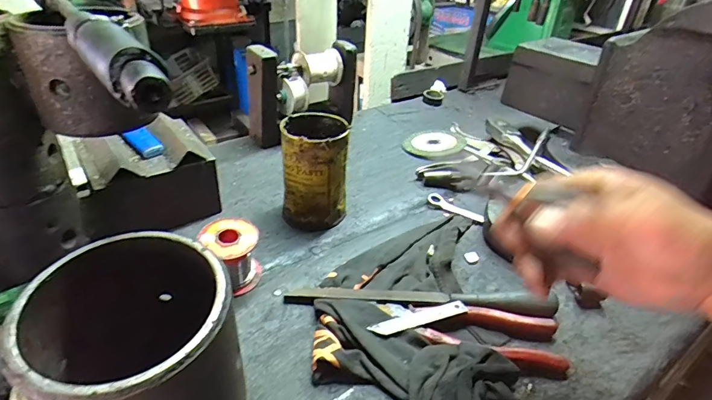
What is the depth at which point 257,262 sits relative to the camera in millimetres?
438

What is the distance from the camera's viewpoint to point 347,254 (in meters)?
0.461

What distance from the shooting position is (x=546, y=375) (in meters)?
0.354

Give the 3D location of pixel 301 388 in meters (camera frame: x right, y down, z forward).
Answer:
(-0.043, 0.148, 0.334)

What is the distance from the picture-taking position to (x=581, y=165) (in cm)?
59.6

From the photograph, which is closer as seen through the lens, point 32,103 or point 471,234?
point 32,103

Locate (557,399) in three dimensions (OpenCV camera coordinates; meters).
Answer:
(0.159, 0.158, 0.335)

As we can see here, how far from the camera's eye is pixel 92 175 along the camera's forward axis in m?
0.430

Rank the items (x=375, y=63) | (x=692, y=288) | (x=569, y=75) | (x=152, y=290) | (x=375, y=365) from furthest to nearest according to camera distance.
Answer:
(x=375, y=63) → (x=569, y=75) → (x=375, y=365) → (x=152, y=290) → (x=692, y=288)

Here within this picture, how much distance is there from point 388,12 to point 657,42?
528mm

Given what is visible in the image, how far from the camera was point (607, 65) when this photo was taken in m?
0.555

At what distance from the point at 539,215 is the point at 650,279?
0.079 m

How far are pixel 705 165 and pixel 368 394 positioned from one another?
481mm

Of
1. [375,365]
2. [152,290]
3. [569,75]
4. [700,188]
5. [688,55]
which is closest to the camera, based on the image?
[152,290]

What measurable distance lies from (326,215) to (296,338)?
15.2cm

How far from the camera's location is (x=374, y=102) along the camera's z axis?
98.5 centimetres

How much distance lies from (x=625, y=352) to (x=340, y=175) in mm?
312

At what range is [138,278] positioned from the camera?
30.2cm

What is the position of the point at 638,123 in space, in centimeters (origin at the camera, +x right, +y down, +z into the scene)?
(35.6, -9.7, 53.4)

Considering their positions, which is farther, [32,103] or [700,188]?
[700,188]

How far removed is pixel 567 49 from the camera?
678mm

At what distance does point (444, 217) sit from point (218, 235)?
0.276m

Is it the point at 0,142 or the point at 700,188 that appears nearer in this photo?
the point at 0,142
